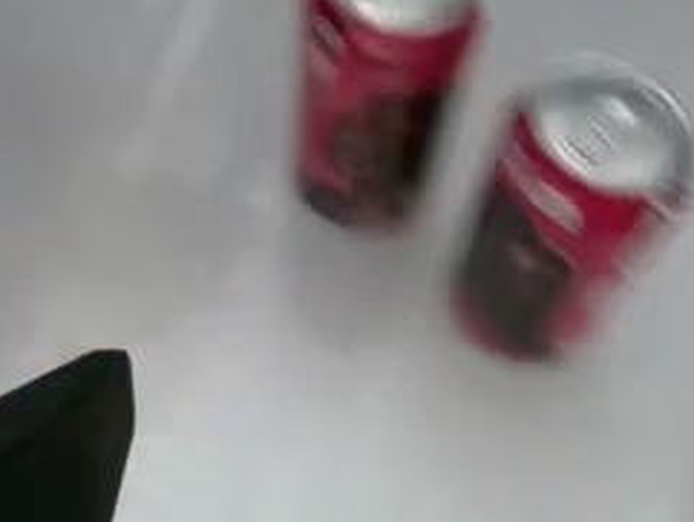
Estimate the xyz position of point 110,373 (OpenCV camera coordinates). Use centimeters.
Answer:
(-2.5, 1.2, 10.0)

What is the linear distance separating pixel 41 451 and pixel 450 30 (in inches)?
9.82

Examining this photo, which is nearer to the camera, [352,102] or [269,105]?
[352,102]

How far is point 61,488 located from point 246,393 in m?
0.278

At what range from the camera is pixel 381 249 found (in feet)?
1.317

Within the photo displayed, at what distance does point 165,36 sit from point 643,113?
25.1 centimetres

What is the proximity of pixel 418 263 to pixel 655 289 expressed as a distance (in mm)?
104

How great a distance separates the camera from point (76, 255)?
388 millimetres

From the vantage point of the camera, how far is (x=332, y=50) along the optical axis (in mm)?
314

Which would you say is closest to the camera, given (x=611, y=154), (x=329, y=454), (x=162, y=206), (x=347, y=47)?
(x=611, y=154)

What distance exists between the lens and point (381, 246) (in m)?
0.402

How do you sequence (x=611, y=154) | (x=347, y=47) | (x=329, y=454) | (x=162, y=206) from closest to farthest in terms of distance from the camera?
(x=611, y=154)
(x=347, y=47)
(x=329, y=454)
(x=162, y=206)

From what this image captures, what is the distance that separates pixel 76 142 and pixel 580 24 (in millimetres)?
260

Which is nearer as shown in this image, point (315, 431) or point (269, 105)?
point (315, 431)

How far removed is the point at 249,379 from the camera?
14.47 inches

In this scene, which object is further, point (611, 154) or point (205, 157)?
point (205, 157)

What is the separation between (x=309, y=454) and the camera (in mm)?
354

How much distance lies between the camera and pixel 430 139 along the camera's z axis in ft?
1.160

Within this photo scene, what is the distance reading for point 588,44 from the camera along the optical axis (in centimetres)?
47.2

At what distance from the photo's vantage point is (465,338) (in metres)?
0.384

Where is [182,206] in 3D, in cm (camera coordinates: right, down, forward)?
(-7.1, -2.4, 40.4)

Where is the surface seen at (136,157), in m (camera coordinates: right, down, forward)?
(-0.093, -0.046, 0.415)

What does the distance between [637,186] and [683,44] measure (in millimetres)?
237
